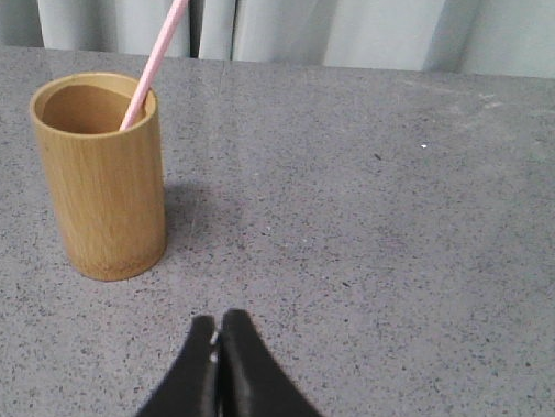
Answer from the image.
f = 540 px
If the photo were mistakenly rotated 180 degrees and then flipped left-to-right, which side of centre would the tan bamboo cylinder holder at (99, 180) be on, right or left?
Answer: left
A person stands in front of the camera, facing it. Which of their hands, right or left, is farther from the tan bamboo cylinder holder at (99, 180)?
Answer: left
